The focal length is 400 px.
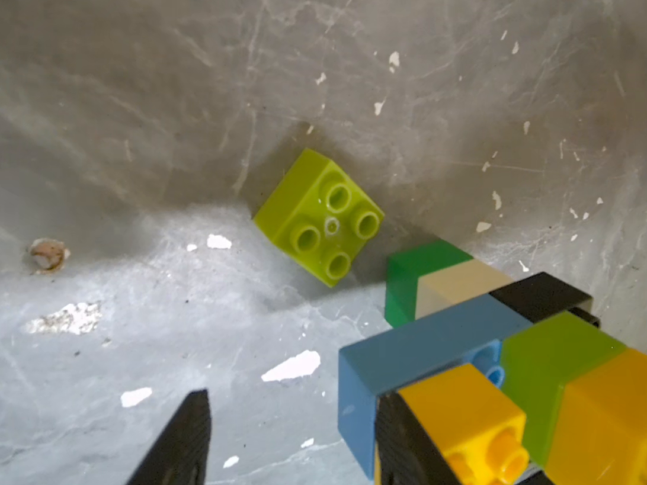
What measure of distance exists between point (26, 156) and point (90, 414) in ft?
0.279

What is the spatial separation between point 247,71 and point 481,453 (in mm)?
116

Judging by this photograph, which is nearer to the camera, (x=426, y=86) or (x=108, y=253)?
(x=108, y=253)

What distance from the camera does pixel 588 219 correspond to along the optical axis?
250 millimetres

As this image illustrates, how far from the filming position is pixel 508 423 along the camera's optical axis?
0.107 metres

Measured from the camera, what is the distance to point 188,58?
0.109 m

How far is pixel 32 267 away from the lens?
0.110 m

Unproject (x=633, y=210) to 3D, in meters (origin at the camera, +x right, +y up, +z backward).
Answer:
(0.197, 0.021, -0.273)

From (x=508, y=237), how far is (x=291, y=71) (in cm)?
14.7

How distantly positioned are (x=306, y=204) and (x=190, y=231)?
40 millimetres

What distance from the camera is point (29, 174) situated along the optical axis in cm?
10.0

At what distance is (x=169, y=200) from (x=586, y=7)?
0.665 feet

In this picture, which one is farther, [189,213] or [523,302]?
[523,302]

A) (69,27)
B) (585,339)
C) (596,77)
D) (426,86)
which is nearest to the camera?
(69,27)

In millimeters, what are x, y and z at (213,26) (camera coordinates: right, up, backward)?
(-33, 60, -109)

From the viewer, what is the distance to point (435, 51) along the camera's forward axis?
0.152m

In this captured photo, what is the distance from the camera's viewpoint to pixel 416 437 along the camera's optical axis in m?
0.085

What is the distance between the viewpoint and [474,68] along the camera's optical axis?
16.5 cm

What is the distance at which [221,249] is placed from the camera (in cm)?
13.8

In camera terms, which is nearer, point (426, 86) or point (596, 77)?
point (426, 86)

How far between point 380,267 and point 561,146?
0.385ft

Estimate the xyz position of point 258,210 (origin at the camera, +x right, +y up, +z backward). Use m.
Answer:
(-0.024, 0.011, -0.140)

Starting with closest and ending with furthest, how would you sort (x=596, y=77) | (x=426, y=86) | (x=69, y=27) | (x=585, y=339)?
(x=69, y=27)
(x=585, y=339)
(x=426, y=86)
(x=596, y=77)
